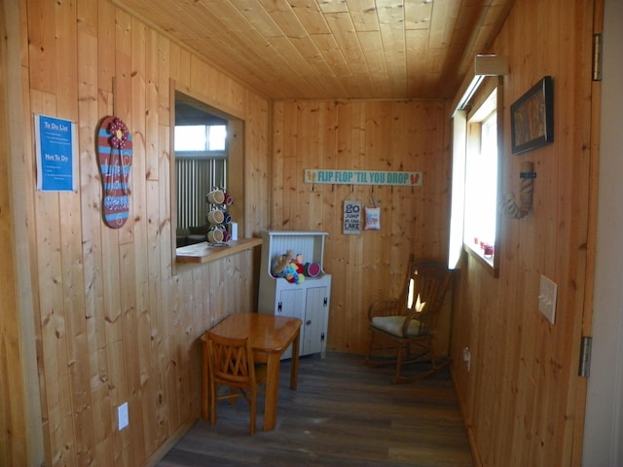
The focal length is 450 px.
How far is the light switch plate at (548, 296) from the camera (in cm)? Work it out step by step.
Endpoints: (541, 275), (553, 324)
True size ≈ 16.3 cm
Size in pixels = √((553 - 541)² + (324 - 275)²) = 50 px
Depth = focal length · true size / size in pixels = 450 · 16.3 / 50 = 146.7 cm
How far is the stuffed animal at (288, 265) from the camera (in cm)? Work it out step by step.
Endpoints: (290, 250), (290, 283)
True size ≈ 29.5 cm
Size in pixels = 283 - 250 = 33 px
Depth = focal length · true size / size in pixels = 450 · 29.5 / 33 = 402.3 cm
